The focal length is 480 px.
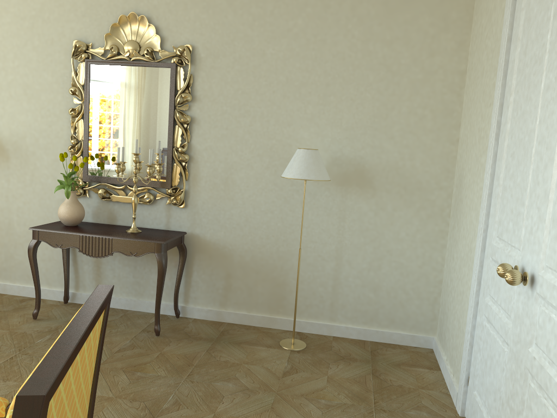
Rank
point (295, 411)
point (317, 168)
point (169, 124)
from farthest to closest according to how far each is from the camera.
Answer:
point (169, 124), point (317, 168), point (295, 411)

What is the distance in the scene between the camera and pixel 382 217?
12.9 feet

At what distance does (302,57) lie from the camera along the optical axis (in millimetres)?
3884

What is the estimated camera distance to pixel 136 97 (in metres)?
4.09

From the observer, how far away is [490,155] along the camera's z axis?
2765mm

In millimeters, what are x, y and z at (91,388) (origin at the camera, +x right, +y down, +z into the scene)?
(-564, 541, 1457)

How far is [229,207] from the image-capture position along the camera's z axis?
4120 mm

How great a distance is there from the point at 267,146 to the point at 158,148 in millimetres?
945

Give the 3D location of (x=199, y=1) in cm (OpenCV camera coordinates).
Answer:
(-65, -170, 397)

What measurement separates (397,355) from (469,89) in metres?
2.09

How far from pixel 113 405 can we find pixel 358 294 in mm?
2079

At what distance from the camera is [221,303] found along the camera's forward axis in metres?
4.23

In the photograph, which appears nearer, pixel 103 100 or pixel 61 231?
pixel 61 231

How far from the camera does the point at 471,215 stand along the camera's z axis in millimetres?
3144

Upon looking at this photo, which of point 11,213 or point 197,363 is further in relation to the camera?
point 11,213

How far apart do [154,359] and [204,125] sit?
191 centimetres

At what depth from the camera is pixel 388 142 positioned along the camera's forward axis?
3.85 m

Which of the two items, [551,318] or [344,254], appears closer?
[551,318]

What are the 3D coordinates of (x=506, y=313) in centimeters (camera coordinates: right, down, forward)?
(112, 51, 237)

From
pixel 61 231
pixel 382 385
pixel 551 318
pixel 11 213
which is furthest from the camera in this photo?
pixel 11 213

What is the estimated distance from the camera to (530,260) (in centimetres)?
209

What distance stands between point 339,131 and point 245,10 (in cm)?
124

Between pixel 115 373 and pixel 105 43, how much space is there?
2680mm
